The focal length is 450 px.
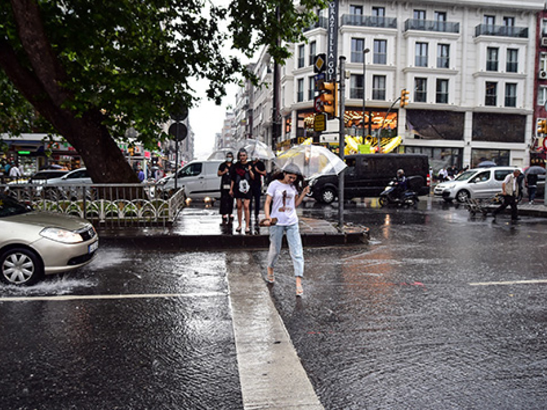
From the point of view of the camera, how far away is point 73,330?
4.45m

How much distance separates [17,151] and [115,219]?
26.3 m

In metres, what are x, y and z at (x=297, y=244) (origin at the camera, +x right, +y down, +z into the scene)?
(0.31, 0.51, 5.88)

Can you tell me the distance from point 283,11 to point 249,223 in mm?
5190

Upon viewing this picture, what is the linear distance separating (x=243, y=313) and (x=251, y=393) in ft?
5.90

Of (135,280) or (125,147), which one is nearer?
(135,280)

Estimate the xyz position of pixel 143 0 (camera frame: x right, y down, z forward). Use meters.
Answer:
(-3.54, -5.57, 12.42)

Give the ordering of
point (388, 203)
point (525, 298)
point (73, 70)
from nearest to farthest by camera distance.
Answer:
point (525, 298) → point (73, 70) → point (388, 203)

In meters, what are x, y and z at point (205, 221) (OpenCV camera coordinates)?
(-1.81, 0.43, 12.10)

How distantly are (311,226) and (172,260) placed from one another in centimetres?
407

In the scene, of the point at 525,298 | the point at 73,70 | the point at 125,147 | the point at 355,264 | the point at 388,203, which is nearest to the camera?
the point at 525,298

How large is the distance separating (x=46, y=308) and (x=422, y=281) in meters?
4.86

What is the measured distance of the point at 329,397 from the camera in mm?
3158

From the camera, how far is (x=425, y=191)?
810 inches

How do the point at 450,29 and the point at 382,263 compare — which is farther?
the point at 450,29

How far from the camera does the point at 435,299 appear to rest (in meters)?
5.58

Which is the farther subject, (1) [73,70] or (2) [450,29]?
(2) [450,29]

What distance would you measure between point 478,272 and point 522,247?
3108 mm

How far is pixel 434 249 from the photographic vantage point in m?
9.15

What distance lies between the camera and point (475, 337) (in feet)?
14.0

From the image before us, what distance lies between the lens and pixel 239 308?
203 inches

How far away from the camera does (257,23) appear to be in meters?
11.5

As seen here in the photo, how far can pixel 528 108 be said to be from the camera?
3895cm
